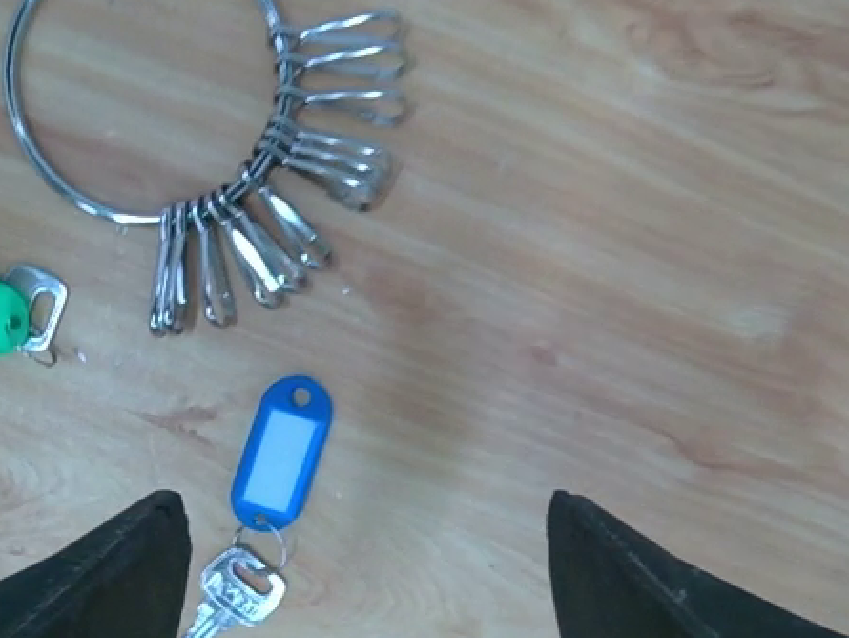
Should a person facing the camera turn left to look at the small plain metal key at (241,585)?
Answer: no
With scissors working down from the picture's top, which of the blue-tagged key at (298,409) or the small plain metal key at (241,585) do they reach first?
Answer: the blue-tagged key
